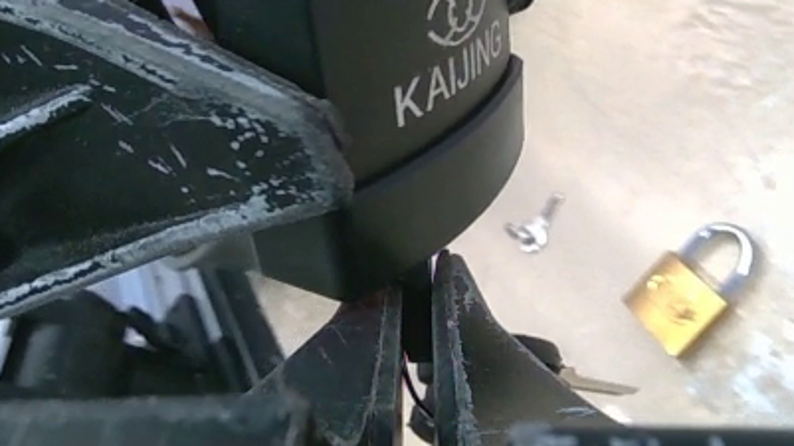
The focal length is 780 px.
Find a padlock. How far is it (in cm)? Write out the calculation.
Location: (674, 302)
Edges: (648, 328), (747, 233)
Size in the image = √((747 - 648)² + (328 - 233)²) = 137 px
Actual size ≈ 5.7 cm
Distance from the camera = focal length · actual size / size in the image = 780 · 5.7 / 137 = 32.5 cm
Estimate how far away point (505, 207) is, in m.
0.433
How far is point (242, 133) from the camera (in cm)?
9.1
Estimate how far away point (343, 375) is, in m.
0.087
